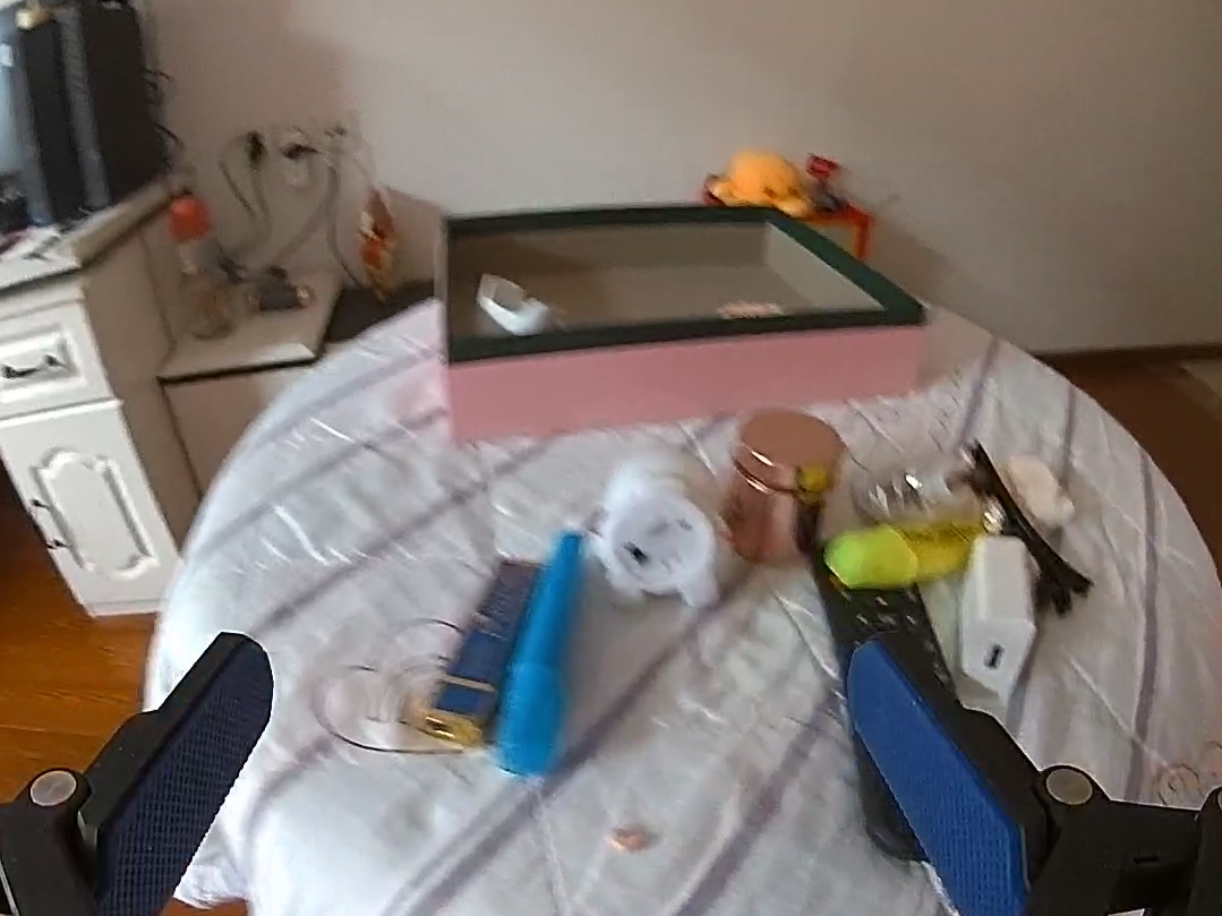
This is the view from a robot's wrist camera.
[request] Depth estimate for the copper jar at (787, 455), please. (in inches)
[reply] Approximately 10.5in
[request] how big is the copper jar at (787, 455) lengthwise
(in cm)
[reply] Approximately 6.5cm
